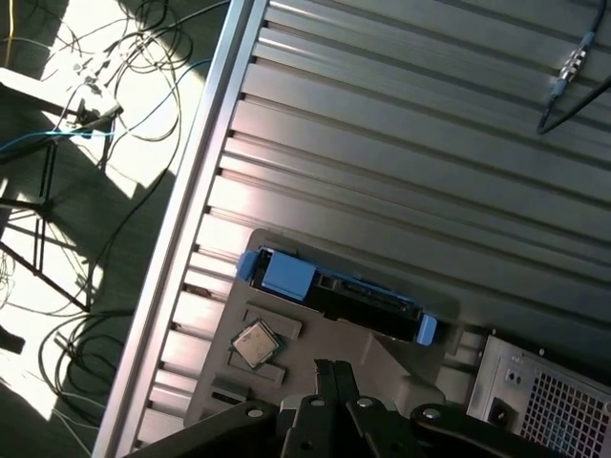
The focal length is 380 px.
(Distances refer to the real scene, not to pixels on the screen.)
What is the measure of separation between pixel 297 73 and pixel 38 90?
1117mm

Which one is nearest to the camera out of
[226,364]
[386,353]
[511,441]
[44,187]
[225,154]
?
[511,441]

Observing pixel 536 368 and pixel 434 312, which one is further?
pixel 434 312

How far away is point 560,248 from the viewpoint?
1.251ft

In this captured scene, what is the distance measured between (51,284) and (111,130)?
509 millimetres

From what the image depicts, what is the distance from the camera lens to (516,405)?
12.65 inches

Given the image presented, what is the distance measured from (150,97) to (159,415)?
1.10 metres

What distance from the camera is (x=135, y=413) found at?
1.200ft

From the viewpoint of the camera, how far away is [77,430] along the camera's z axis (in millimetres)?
1180

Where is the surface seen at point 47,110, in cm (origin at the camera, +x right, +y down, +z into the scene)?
(-82.0, -39.3, 118.4)

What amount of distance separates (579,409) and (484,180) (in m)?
0.21

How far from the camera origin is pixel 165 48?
1.21 meters

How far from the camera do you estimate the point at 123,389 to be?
364mm

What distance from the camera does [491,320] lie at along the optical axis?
377 millimetres

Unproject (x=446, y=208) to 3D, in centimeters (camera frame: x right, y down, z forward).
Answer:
(14.2, -2.6, 38.0)

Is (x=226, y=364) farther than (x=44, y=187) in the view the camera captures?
No

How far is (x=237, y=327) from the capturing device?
1.179 ft

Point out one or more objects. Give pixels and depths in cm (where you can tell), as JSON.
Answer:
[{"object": "disk", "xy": [336, 293], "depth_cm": 22.0}, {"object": "grey holder", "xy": [401, 356]}, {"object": "desk", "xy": [430, 143], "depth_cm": 38.2}]
